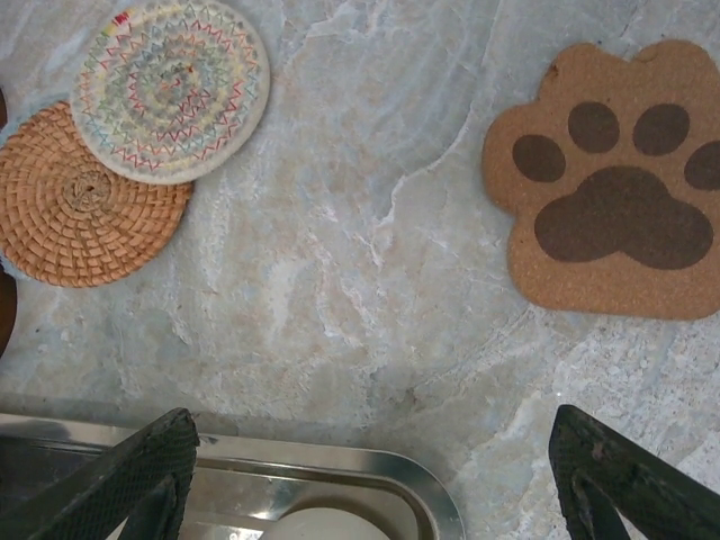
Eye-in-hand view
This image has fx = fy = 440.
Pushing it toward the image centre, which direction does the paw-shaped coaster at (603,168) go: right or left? left
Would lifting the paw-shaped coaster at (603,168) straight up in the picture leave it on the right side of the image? yes
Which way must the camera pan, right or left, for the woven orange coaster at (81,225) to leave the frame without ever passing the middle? right
